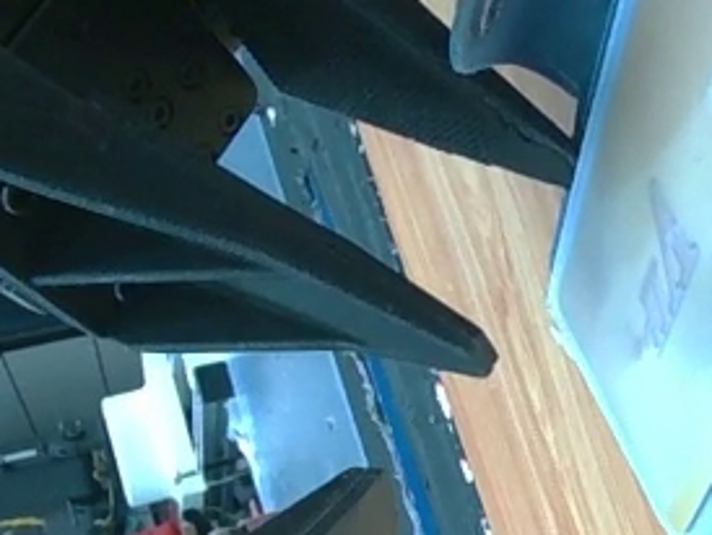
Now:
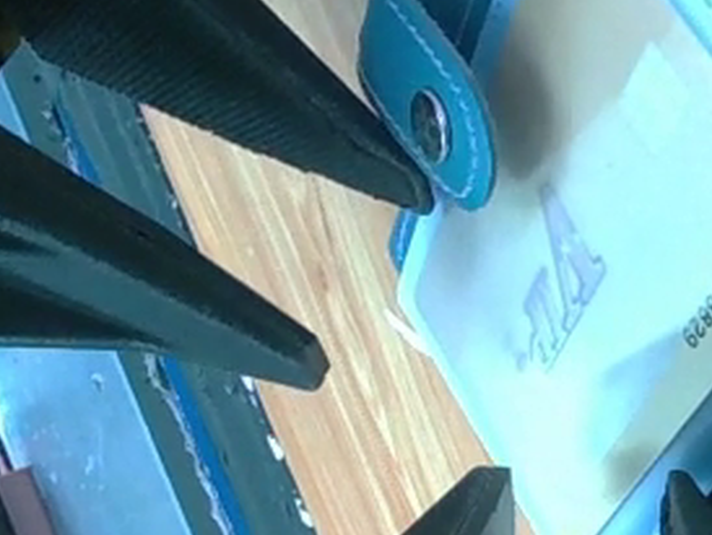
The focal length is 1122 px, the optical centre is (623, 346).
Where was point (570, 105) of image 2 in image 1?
[668, 110]
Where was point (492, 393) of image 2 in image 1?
[618, 381]
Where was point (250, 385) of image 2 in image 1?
[444, 405]
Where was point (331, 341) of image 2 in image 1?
[509, 360]
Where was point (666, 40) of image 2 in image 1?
out of view
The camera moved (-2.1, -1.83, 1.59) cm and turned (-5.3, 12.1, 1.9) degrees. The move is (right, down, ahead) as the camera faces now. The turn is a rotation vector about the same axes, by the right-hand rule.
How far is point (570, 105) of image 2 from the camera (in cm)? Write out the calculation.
Match in image 1: (668, 110)
Lens distortion: small
Without the rotation = (668, 110) rotated by (5.3, -12.1, -1.9) degrees = (417, -3)
Parallax in x = 417 − 570 = -153 px
Pixels from centre = 417 − 623 = -206 px
Depth = (focal length × move right − pixels from centre × move ahead) / parallax = (1122 × (-2.1) − (-206) × 1.59) / (-153) = (-2356.2 − (-327.54)) / (-153) = -2028.66 / (-153) = 13.3 cm
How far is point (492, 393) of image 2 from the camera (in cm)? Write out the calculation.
Match in image 1: (618, 381)
Lens distortion: small
Without the rotation = (618, 381) rotated by (5.3, -12.1, -1.9) degrees = (376, 281)
Parallax in x = 376 − 492 = -116 px
Pixels from centre = 376 − 623 = -247 px
Depth = (focal length × move right − pixels from centre × move ahead) / parallax = (1122 × (-2.1) − (-247) × 1.59) / (-116) = (-2356.2 − (-392.73)) / (-116) = -1963.47 / (-116) = 16.9 cm
